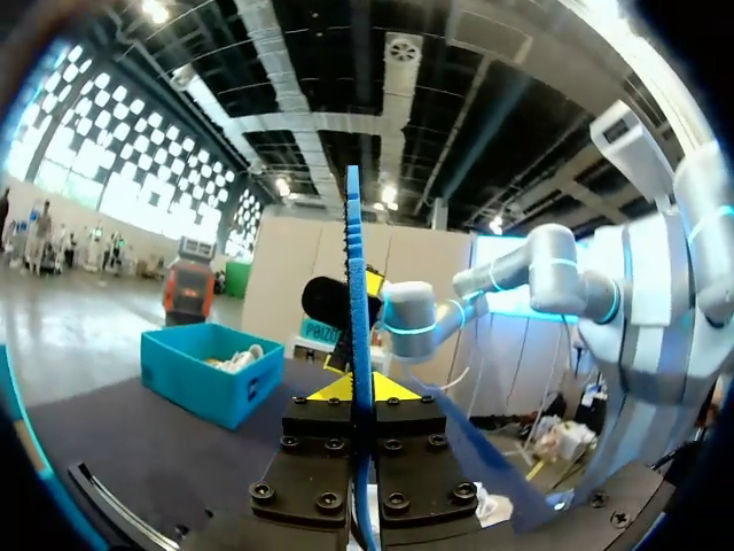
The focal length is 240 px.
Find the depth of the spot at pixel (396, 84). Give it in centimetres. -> 328.1 centimetres
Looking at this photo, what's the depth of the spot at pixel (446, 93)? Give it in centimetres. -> 351.1 centimetres
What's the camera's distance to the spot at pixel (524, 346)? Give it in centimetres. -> 210.4 centimetres
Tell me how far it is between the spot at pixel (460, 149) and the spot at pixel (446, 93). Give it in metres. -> 1.653 metres
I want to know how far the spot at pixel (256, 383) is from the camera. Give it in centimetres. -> 51.2 centimetres
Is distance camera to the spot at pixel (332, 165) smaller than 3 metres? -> nope
